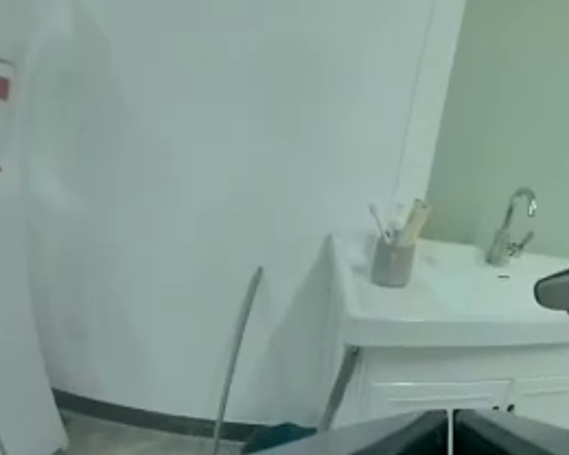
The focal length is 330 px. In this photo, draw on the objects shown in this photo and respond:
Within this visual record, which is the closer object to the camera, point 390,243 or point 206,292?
point 390,243

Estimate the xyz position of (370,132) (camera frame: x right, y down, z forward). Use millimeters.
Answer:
(226, -270, 900)

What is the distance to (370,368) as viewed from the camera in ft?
1.628

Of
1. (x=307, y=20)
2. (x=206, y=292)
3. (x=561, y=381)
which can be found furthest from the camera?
(x=206, y=292)

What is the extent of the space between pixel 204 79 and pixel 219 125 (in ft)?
0.448

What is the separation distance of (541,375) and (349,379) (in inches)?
15.07

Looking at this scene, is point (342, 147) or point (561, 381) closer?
point (561, 381)

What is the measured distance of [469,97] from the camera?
944 mm

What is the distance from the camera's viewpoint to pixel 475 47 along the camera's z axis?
0.911m

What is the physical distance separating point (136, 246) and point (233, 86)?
535 millimetres

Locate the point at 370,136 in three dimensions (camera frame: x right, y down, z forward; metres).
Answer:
(0.227, -0.258, 0.902)

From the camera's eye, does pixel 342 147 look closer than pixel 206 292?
Yes

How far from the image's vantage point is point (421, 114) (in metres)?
0.867

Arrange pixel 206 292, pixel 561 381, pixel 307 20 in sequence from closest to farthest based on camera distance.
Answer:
pixel 561 381 → pixel 307 20 → pixel 206 292

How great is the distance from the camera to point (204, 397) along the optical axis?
113.9 cm

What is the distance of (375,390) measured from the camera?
50.6 centimetres

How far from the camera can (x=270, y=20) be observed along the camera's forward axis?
2.942 ft

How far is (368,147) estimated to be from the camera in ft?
2.977

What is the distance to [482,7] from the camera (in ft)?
2.897

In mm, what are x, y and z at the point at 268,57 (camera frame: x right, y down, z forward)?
(-71, -461, 914)

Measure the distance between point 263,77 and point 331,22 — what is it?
240mm

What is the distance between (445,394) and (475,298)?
0.239 metres

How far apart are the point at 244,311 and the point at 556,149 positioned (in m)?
1.213
